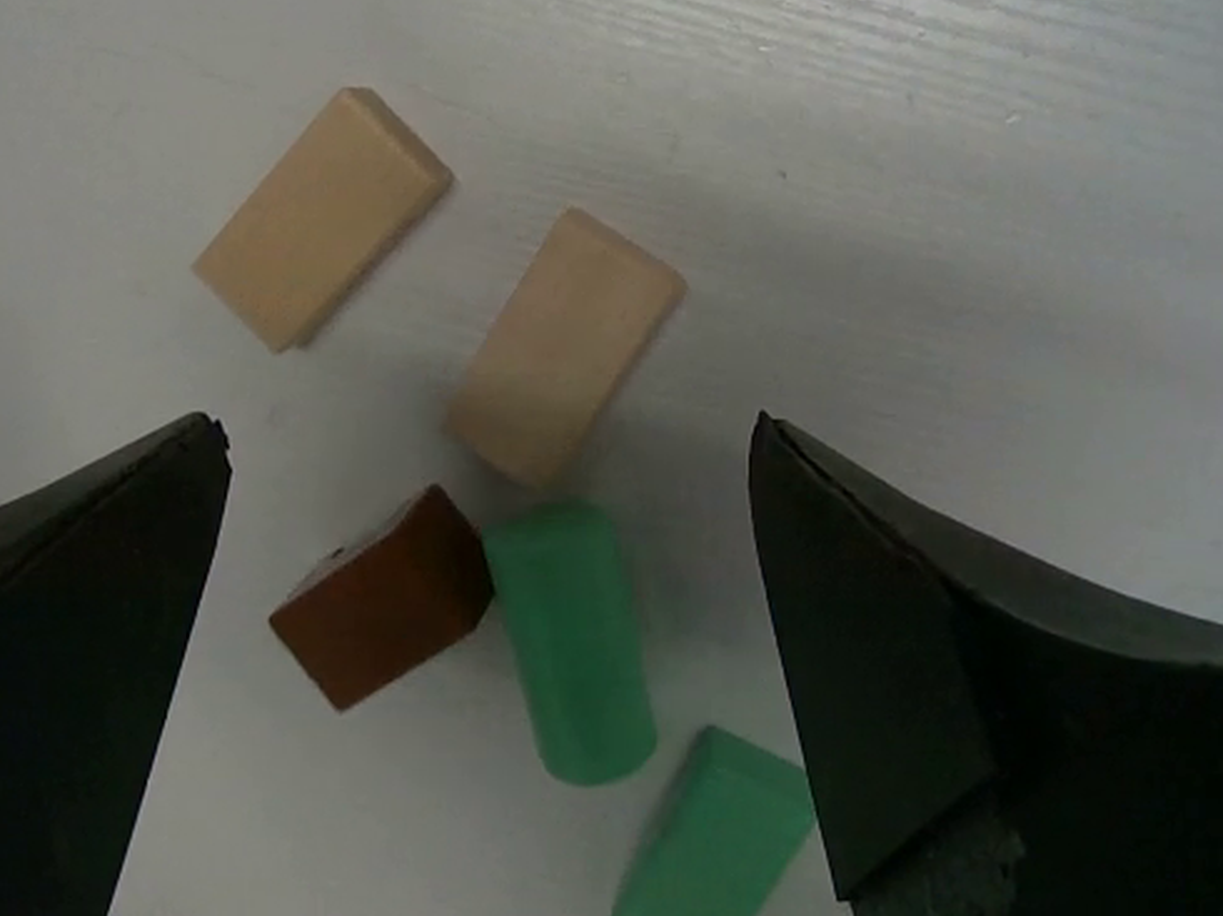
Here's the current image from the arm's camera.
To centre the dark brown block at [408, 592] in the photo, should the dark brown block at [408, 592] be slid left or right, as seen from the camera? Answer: right
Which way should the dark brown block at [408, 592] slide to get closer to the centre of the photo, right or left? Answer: right
